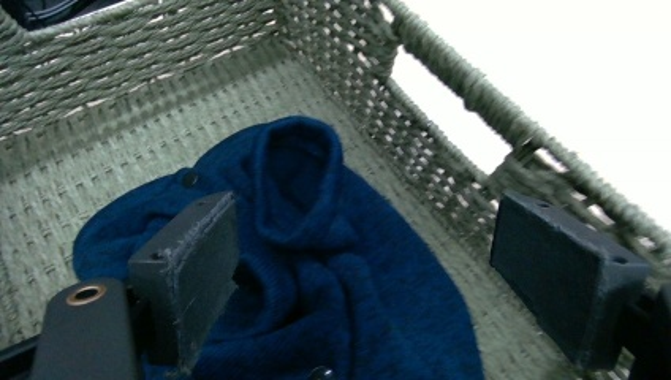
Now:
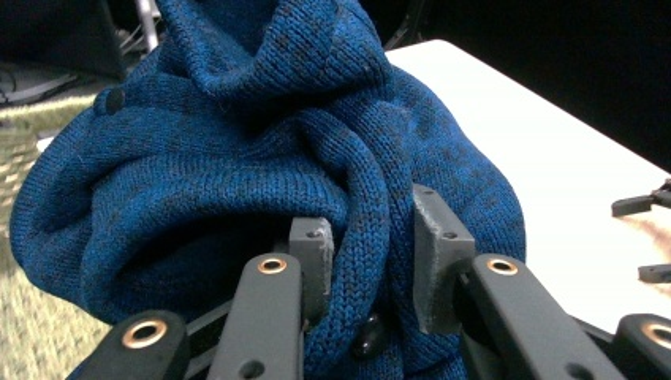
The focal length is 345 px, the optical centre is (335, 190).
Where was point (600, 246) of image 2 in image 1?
out of view
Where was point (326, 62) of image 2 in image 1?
moved
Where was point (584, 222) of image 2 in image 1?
out of view
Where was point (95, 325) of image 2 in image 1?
hidden
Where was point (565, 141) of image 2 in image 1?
out of view
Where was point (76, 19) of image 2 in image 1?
out of view
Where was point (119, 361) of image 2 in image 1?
on the gripper
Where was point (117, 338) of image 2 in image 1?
on the gripper
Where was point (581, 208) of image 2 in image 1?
out of view
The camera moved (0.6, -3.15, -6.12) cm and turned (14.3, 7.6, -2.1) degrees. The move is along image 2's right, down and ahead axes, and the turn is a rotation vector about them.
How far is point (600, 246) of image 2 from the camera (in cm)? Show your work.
Match in image 1: out of view, so can't triangulate
Estimated depth ~ 40.9 cm
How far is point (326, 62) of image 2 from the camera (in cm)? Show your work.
Match in image 1: it moved, so can't triangulate
Estimated depth ~ 8.3 cm
